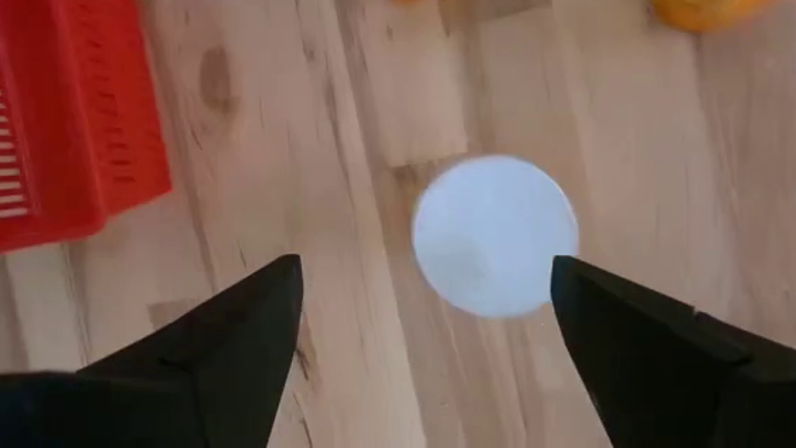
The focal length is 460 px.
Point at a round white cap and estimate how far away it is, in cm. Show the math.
Location: (493, 216)
Endpoints: (453, 303), (533, 164)
Span in the image = √((533 − 453)² + (303 − 164)²) = 160 px
Actual span ≈ 4.4 cm
Distance from the camera = focal length × actual span ÷ span in the image = 460 × 4.4 ÷ 160 = 12.7 cm
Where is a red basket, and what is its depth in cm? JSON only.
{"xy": [47, 148], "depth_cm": 24.1}
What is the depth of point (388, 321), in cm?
20.5
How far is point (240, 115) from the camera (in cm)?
21.6
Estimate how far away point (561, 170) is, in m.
0.184
